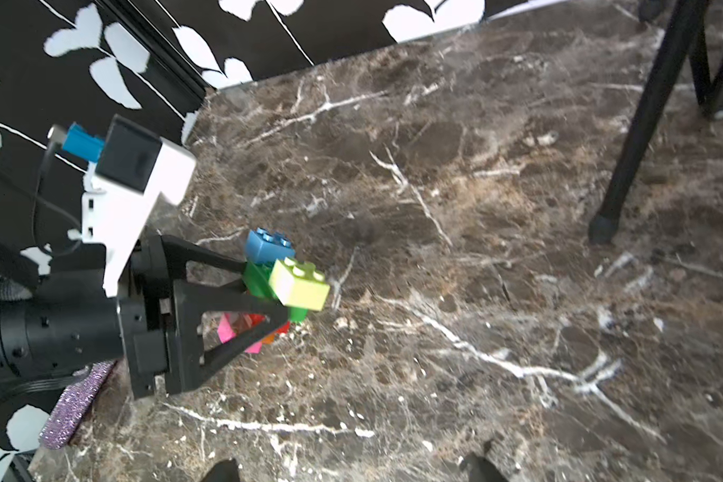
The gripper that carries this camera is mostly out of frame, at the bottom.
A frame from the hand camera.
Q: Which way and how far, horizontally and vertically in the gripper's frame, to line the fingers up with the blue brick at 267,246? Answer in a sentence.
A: To line the gripper up with the blue brick at 267,246 in its own frame, it should move 66mm left and 24mm down.
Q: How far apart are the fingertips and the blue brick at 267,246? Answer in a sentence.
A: The separation between the fingertips and the blue brick at 267,246 measures 220mm.
